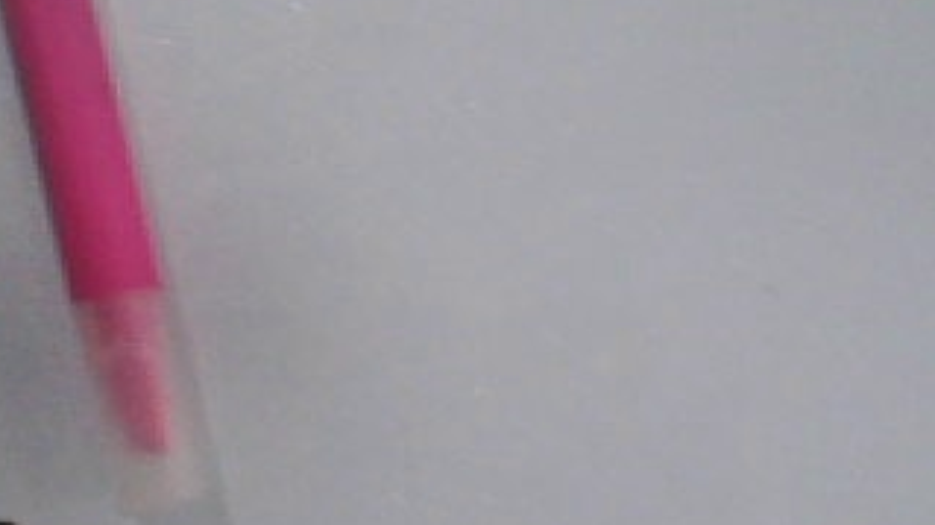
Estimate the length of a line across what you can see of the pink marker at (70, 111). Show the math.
Real span: about 1.5 cm
Opposite edges: (30, 121), (115, 100)
Apparent span = sqrt((115 - 30)^2 + (121 - 100)^2) = 88 px
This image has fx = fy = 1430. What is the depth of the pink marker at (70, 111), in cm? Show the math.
Depth = focal length * real span / apparent span = 1430 * 1.5 / 88 = 24.4 cm
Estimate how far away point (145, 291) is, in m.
0.242
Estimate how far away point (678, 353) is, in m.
0.250
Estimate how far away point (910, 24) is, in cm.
25.5
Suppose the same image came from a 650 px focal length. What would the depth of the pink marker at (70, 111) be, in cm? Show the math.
Depth = focal length * real span / apparent span = 650 * 1.5 / 88 = 11.1 cm
